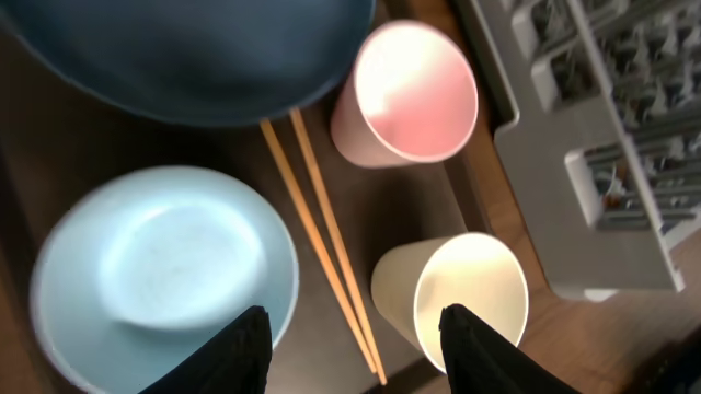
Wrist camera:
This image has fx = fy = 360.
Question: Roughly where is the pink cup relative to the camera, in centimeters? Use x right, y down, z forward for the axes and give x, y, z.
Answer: [3.7, -5.9, 25.1]

